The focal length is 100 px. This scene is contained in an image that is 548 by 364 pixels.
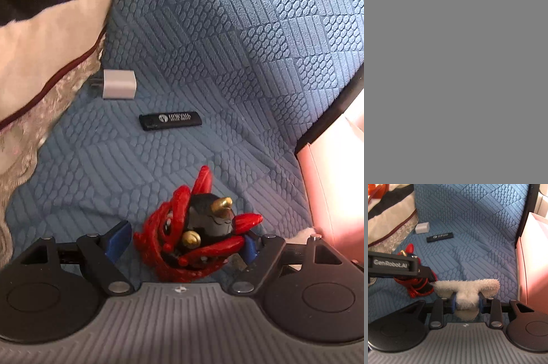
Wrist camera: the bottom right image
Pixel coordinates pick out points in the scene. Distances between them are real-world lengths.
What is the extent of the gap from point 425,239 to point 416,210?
0.13 m

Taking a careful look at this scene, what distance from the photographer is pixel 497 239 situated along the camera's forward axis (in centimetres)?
28.7

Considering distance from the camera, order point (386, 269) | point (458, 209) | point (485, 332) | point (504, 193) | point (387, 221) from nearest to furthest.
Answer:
point (485, 332)
point (386, 269)
point (504, 193)
point (387, 221)
point (458, 209)

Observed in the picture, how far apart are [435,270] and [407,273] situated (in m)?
0.13

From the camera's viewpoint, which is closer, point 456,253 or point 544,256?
point 544,256

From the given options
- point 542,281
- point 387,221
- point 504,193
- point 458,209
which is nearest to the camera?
point 542,281

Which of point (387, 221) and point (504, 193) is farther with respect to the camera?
point (387, 221)

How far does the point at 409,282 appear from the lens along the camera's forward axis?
6.54 inches

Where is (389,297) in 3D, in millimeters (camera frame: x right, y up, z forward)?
(-159, -55, 198)

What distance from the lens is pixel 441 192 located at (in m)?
0.25

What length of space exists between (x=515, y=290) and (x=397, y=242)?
0.37 metres

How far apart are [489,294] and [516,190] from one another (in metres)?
0.26

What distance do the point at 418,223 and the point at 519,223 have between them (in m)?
0.35

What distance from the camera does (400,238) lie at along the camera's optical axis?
297 millimetres

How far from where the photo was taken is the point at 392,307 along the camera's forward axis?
0.19m

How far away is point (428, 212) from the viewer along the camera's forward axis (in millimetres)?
311

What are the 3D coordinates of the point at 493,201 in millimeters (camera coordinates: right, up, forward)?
(95, 198, 219)

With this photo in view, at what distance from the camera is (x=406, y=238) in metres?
0.31

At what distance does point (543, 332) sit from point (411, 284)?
0.19 metres

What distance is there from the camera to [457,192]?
0.770 feet

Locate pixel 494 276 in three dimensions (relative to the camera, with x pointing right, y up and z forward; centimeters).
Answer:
(7.8, -0.6, 21.6)

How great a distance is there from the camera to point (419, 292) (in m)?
0.20
